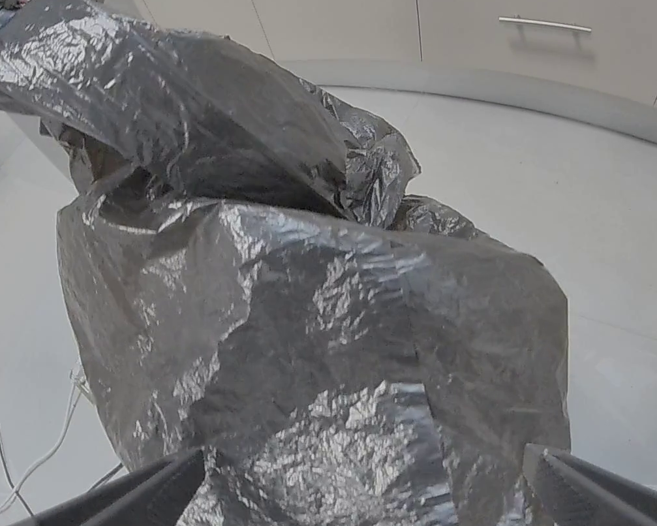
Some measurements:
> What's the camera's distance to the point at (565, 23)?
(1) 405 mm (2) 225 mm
1
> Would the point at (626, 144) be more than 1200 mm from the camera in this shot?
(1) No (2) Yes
1
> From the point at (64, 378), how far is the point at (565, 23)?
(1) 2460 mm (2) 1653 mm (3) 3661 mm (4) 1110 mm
4
